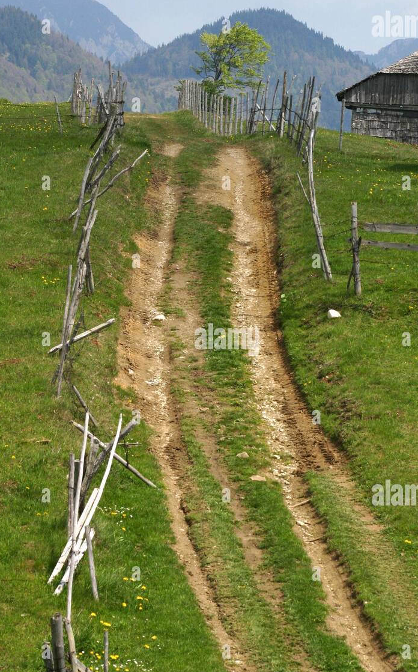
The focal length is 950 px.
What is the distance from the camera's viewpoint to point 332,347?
2551 centimetres

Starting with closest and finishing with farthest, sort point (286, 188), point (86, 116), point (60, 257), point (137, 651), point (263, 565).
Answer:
point (137, 651) < point (263, 565) < point (60, 257) < point (286, 188) < point (86, 116)

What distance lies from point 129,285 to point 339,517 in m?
13.3

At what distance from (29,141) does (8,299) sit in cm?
1898

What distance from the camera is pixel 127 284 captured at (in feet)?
99.0

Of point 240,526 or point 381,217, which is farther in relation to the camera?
point 381,217

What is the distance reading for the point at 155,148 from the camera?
45979mm

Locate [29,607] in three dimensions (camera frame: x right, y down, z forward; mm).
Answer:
(-2864, 4316, 15014)

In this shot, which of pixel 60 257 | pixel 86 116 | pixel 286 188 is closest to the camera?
pixel 60 257

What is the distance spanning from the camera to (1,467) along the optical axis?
61.3 ft

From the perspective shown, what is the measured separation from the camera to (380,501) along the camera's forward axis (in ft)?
64.8

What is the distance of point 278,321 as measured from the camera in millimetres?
28355

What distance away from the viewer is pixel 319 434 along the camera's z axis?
22699mm

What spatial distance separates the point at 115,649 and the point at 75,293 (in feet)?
31.6

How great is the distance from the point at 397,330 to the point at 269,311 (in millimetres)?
4458

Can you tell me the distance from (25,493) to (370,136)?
43.9 meters

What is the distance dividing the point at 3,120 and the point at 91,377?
3032cm

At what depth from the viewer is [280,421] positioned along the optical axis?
2346cm

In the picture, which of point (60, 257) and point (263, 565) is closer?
point (263, 565)

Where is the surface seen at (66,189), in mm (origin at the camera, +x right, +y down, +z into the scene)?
(-5236, -5410, 35276)

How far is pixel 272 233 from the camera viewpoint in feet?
114

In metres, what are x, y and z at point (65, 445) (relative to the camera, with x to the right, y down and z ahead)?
(-3.01, 2.29, 19.95)

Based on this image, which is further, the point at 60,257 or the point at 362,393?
the point at 60,257
